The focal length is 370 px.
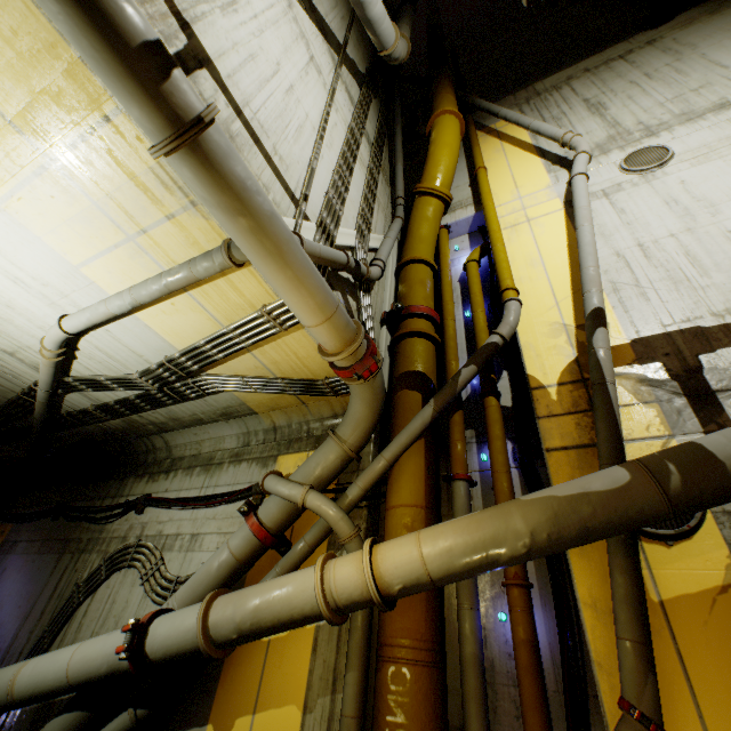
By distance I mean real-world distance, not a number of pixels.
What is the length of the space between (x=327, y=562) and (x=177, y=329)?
12.2 ft

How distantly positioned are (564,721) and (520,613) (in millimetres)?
911

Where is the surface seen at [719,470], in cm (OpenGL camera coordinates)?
(266, -79, -275)

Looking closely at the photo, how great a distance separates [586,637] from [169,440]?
7887mm

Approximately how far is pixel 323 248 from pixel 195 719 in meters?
6.00

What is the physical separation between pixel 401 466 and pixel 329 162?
5261mm

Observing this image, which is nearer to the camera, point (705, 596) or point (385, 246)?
point (705, 596)

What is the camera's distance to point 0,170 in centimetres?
361

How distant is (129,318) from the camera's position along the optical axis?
5117mm

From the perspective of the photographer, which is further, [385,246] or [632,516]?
[385,246]

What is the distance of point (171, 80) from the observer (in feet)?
8.31

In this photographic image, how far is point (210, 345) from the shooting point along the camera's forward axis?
519 cm

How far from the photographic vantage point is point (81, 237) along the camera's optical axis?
4.13 m

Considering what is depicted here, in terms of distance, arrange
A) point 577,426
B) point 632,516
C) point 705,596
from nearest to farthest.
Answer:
point 632,516, point 705,596, point 577,426

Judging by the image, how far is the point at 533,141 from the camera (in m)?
9.22

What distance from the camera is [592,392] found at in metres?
4.34

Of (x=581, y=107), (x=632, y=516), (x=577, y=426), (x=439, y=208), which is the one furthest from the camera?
(x=581, y=107)

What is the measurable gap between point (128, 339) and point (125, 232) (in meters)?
2.04

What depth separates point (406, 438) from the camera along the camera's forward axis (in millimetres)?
5117

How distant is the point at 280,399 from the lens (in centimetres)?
639

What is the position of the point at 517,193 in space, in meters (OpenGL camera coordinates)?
(3.40, 3.83, -8.15)

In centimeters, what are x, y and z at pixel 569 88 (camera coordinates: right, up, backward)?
(562, 764, -1008)

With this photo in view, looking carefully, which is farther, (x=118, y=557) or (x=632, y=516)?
(x=118, y=557)
